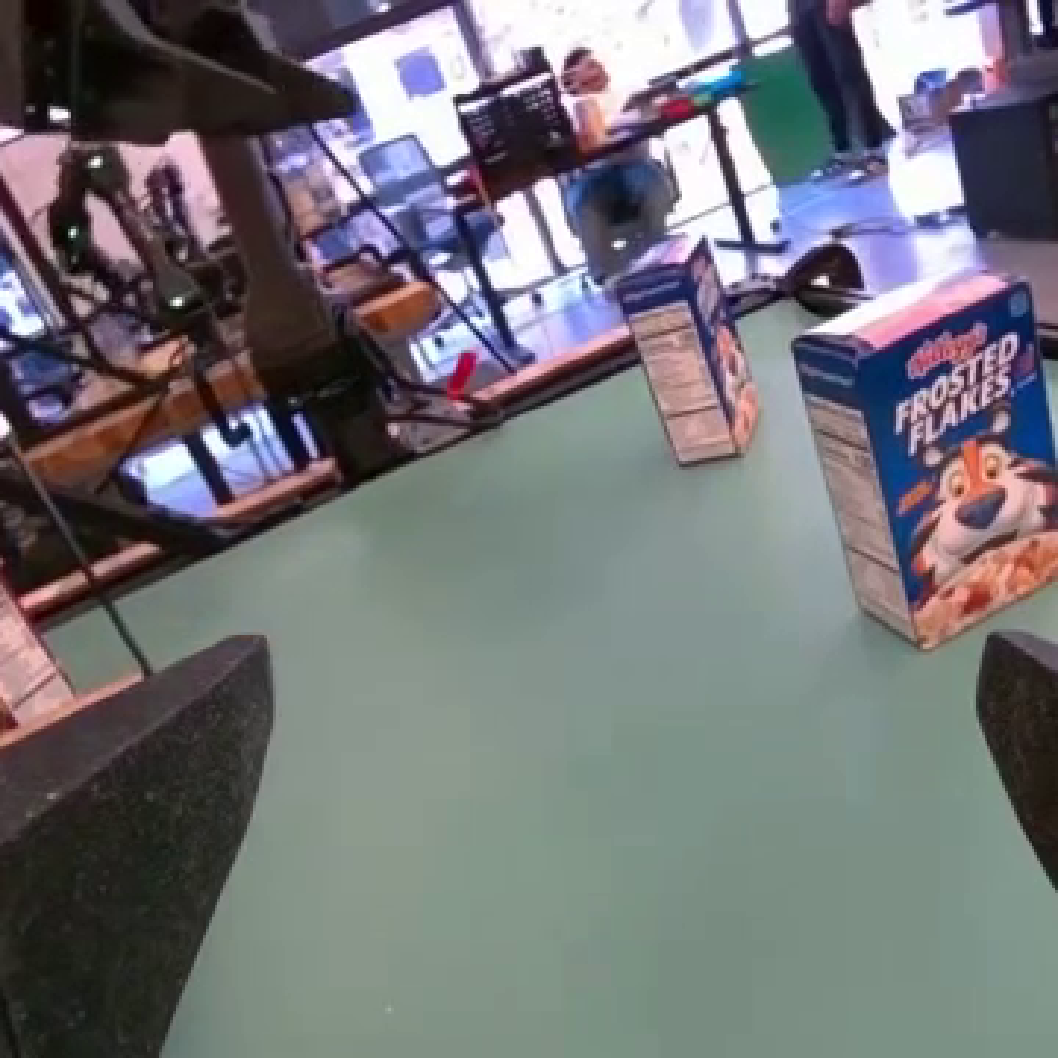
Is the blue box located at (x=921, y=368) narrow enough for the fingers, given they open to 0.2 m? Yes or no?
yes
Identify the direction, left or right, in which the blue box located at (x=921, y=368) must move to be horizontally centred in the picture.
left
